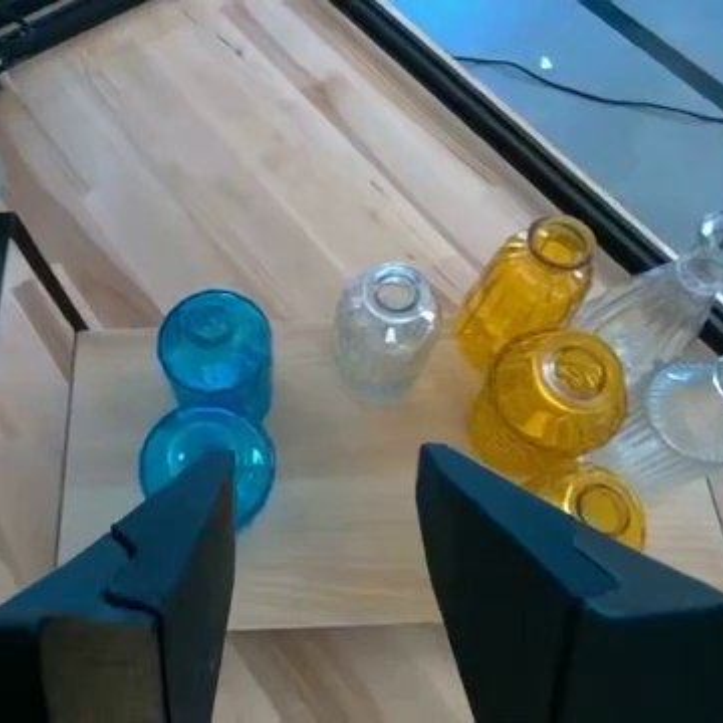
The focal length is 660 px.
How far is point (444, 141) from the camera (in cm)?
57.1
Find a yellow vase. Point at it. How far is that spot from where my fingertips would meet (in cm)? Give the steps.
Where the fingertips would meet: at (332, 474), depth: about 10.9 cm
Yellow vase: at (525, 298), depth: about 36.8 cm
Forward = object depth - fingertip depth = 36.8 - 10.9 = 25.9 cm
Right of the fingertips: about 13.4 cm
Down from the fingertips: about -5.5 cm
Distance = sqrt(forward^2 + right^2 + down^2) = sqrt(25.9^2 + 13.4^2 + (-5.5)^2) = 29.7 cm
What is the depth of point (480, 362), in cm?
42.7
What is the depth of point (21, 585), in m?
0.429
